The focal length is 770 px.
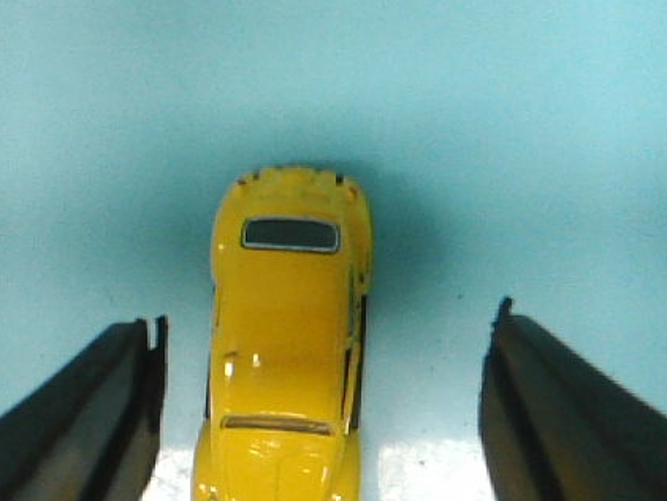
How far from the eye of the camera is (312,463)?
21.8 cm

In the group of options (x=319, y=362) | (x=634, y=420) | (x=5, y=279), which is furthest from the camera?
(x=5, y=279)

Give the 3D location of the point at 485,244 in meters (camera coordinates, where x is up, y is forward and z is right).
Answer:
(0.002, 0.251, 0.049)

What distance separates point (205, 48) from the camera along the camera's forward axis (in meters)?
0.250

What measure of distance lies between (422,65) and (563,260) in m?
0.077

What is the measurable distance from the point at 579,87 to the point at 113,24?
0.154m

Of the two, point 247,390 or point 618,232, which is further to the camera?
point 618,232

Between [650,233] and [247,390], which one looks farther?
[650,233]

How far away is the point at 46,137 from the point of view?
250mm

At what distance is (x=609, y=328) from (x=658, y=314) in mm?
16

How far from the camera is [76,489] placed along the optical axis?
9.0cm

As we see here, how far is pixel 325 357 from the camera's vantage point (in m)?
0.210

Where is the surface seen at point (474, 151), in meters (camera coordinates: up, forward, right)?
(0.032, 0.251, 0.046)

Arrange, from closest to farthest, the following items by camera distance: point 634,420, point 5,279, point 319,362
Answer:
point 634,420 → point 319,362 → point 5,279

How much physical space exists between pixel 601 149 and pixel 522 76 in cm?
3.4

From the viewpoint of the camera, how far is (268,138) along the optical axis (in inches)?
9.89

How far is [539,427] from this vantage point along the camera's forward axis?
10.0cm

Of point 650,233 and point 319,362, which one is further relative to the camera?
point 650,233

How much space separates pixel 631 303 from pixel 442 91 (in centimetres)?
9.0

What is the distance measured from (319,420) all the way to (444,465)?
0.058 m

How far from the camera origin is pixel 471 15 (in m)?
0.251

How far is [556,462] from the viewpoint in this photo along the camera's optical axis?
95mm

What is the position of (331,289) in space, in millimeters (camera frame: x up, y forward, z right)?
(-10, 212, 0)
